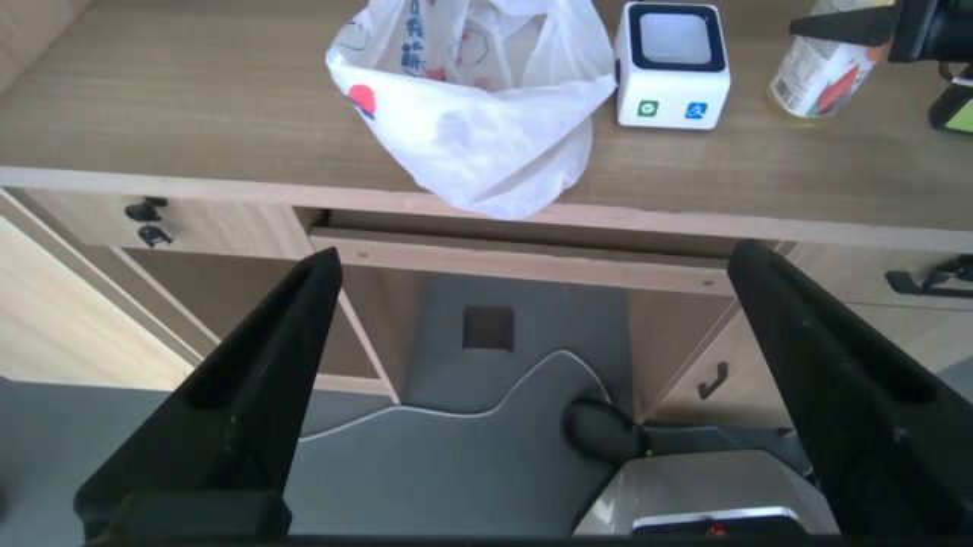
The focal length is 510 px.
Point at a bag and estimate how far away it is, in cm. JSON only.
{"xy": [456, 107], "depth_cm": 39.0}
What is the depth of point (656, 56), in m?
0.470
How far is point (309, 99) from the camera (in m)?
0.528
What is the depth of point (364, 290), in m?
0.773
